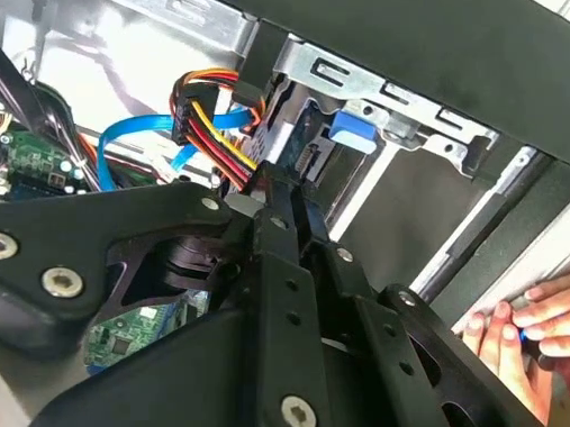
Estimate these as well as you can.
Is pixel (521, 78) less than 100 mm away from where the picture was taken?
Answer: no
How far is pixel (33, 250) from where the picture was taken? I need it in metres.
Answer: 0.072 m
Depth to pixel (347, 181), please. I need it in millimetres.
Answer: 182 mm
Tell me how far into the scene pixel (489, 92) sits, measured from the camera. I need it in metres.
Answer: 0.146 m
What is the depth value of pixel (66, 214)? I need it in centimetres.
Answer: 8.3 cm
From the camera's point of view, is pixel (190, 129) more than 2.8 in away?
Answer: yes
